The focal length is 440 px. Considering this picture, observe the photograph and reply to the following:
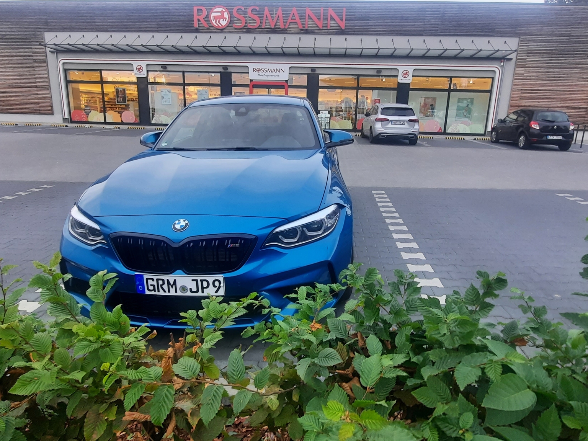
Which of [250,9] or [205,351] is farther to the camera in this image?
[250,9]

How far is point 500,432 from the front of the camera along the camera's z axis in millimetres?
955

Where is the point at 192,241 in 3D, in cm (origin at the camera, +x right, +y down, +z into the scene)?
(-59, 12, 252)

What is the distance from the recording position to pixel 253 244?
2.59 meters

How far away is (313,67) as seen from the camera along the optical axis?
2373cm

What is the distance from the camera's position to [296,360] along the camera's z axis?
1.29 metres

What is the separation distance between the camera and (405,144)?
18.7 meters

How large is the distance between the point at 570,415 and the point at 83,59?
91.8ft

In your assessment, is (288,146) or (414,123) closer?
(288,146)

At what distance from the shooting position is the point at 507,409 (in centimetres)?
95

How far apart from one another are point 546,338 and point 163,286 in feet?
6.42

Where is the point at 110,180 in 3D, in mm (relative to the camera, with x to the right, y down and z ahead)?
(-1358, -292, 3223)

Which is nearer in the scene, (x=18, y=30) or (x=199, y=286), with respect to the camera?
(x=199, y=286)

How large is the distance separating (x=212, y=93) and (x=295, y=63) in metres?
4.88

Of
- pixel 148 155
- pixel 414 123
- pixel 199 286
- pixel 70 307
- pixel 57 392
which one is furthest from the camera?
pixel 414 123

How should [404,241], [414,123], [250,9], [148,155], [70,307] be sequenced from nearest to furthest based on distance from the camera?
[70,307], [148,155], [404,241], [414,123], [250,9]

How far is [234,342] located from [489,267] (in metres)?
2.96

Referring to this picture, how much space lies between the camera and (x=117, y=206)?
2.80 metres

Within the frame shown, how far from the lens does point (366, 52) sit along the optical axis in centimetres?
2297

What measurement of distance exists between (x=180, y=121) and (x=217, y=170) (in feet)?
5.60

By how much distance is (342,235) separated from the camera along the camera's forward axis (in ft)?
9.50

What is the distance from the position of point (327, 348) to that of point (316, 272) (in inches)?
57.1

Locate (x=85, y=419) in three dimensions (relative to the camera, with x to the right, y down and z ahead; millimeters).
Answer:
(-546, 520, 1141)
